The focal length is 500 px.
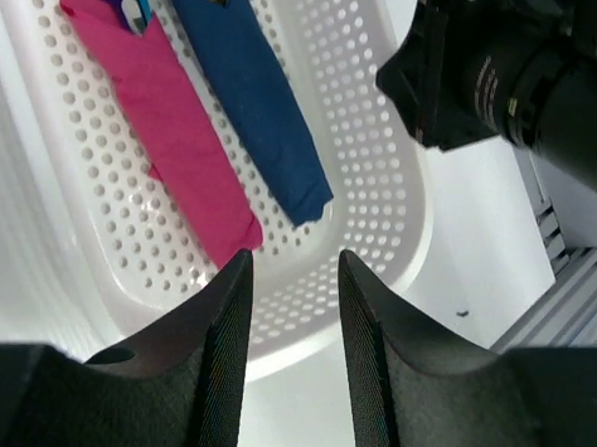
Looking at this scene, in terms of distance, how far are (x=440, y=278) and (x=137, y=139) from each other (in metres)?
0.302

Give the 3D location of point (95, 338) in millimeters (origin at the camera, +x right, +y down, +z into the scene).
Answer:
(-120, 67, 294)

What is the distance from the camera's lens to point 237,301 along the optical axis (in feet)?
0.351

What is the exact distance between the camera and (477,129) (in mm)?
271

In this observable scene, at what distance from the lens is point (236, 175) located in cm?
34.4

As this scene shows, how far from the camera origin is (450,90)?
248 millimetres

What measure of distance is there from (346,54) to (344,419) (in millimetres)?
291

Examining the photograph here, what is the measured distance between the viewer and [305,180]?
0.376m

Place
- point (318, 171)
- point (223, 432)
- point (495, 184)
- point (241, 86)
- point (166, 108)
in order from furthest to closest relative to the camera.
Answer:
point (495, 184) > point (318, 171) > point (241, 86) > point (166, 108) > point (223, 432)

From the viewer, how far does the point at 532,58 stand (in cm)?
20.6

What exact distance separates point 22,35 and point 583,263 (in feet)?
2.071

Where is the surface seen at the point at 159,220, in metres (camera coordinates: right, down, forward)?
(-0.093, -0.002, 0.333)

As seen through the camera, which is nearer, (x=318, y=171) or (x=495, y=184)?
(x=318, y=171)

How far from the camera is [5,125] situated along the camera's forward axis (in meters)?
0.287

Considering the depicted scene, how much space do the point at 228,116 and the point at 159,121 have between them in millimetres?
55

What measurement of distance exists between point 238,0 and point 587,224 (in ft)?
1.681

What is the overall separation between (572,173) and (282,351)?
171mm

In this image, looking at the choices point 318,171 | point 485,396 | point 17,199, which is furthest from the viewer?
point 318,171

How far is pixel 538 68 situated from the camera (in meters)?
0.202

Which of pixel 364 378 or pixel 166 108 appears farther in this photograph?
pixel 166 108

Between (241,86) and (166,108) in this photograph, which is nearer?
(166,108)

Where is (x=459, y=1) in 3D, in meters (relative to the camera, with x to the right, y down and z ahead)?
(0.074, -0.102, 0.222)

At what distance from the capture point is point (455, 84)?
0.809ft
